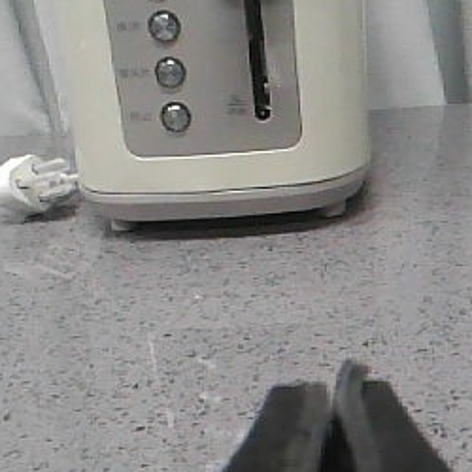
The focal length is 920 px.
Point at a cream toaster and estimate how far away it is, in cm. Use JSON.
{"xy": [206, 29], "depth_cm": 41.0}
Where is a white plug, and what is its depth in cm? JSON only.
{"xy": [25, 184], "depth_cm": 48.4}
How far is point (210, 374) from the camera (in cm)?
32.8
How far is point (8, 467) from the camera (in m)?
0.283
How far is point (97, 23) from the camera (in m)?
0.412
